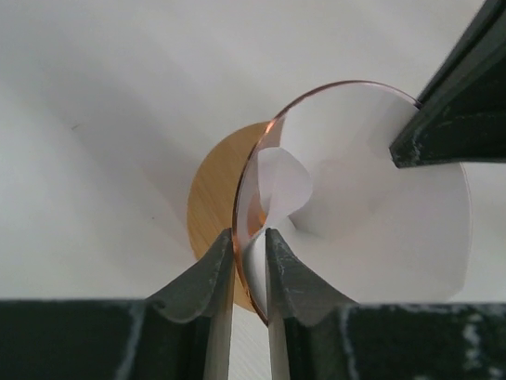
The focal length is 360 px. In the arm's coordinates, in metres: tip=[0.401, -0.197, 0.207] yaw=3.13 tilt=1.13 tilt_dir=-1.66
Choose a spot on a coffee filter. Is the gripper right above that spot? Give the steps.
Coffee filter: pixel (372, 219)
Where the gripper would land: (215, 263)
Error right in the picture: about 0.067 m
Error up in the picture: about 0.013 m
Picture right, in the arm's axes = (cos(yaw), sin(yaw)) = (cos(3.13), sin(3.13)) = (-1.000, 0.012)
Picture up, in the arm's axes = (-sin(yaw), cos(yaw)) = (-0.012, -1.000)
Move = error right * picture right + error up * picture up = 0.067 * (-1.000, 0.012) + 0.013 * (-0.012, -1.000) = (-0.067, -0.012) m
New position = tip + move = (0.401, -0.197) + (-0.067, -0.012) = (0.334, -0.209) m
Distance to move = sqrt((-0.067)^2 + (-0.012)^2) = 0.068 m
Lined up (within 0.02 m)? 0.068 >= 0.02, so no
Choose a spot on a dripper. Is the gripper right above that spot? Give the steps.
Dripper: pixel (249, 176)
Where the gripper would land: (215, 263)
Error right in the picture: about -0.001 m
Error up in the picture: about 0.024 m
Picture right, in the arm's axes = (cos(yaw), sin(yaw)) = (cos(3.13), sin(3.13)) = (-1.000, 0.012)
Picture up, in the arm's axes = (-sin(yaw), cos(yaw)) = (-0.012, -1.000)
Move = error right * picture right + error up * picture up = -0.001 * (-1.000, 0.012) + 0.024 * (-0.012, -1.000) = (0.001, -0.024) m
New position = tip + move = (0.401, -0.197) + (0.001, -0.024) = (0.402, -0.221) m
Distance to move = sqrt(0.001^2 + (-0.024)^2) = 0.024 m
Lined up (within 0.02 m)? 0.024 >= 0.02, so no
